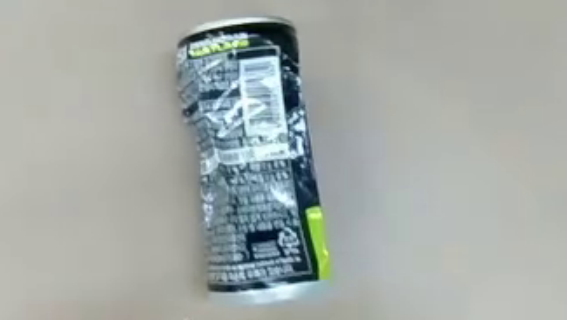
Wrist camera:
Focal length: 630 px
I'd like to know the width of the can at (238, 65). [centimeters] I'd put it at 4.5 centimeters.
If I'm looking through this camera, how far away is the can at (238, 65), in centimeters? It's about 24.4 centimeters away.
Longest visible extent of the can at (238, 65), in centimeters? 11.2 centimeters end to end.
